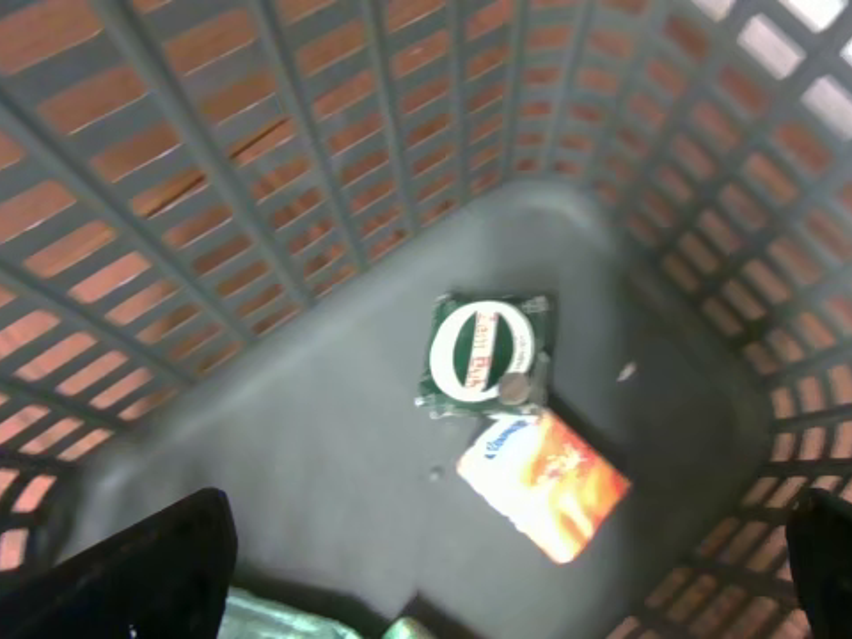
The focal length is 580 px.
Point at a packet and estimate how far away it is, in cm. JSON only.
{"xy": [531, 467], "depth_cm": 28.8}
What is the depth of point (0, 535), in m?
0.253
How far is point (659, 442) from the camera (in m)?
0.324
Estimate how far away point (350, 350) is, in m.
0.327
